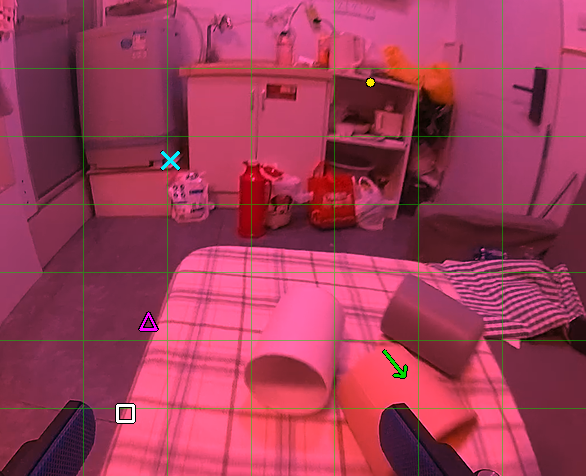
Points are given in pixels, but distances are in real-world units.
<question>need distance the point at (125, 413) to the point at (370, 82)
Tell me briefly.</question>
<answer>Best guess: 1972 mm.</answer>
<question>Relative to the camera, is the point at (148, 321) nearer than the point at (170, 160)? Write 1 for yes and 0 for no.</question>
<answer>1</answer>
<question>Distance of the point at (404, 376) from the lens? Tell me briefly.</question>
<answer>Estimated at 218 mm.</answer>
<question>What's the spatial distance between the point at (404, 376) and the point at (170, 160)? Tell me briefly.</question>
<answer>approx 1727 mm</answer>
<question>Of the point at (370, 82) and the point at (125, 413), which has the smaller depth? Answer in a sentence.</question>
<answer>The point at (125, 413) is nearer.</answer>
